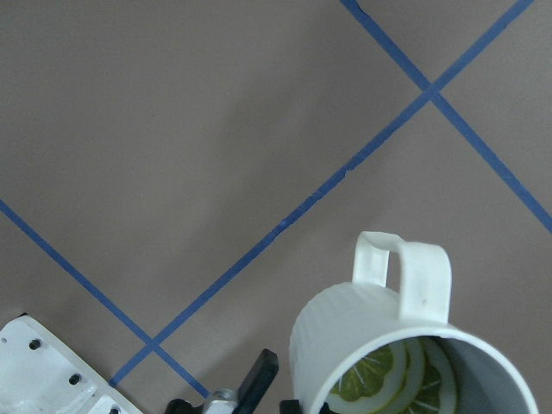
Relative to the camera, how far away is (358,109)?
0.372 m

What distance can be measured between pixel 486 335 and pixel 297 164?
26.2 centimetres

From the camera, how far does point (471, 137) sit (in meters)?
0.368

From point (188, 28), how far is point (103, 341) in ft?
1.145

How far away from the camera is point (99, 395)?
1.504 ft

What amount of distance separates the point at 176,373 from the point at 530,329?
0.380 metres

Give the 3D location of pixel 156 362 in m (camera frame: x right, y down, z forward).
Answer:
(-0.137, 0.175, 0.458)

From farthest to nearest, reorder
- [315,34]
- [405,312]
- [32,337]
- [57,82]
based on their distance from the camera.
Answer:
[32,337] > [57,82] > [315,34] > [405,312]

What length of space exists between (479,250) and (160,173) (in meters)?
0.323

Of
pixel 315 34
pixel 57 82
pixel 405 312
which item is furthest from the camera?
pixel 57 82

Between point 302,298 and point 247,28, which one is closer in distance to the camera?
point 247,28

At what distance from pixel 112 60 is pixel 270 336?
322 mm

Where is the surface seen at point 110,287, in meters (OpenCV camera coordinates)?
(-0.182, 0.086, 0.441)

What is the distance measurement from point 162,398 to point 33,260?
0.215 meters

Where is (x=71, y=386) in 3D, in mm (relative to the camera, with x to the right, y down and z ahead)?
(-236, 204, 460)

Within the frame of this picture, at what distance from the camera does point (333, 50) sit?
0.362 metres

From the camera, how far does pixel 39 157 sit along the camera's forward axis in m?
0.414

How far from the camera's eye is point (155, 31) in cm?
37.3

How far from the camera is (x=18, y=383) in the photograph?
1.510 feet

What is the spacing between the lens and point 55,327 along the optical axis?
1.509 ft

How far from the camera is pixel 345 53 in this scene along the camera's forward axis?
361 mm

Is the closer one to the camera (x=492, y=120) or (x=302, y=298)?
(x=492, y=120)

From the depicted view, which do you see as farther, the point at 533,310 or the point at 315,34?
the point at 533,310
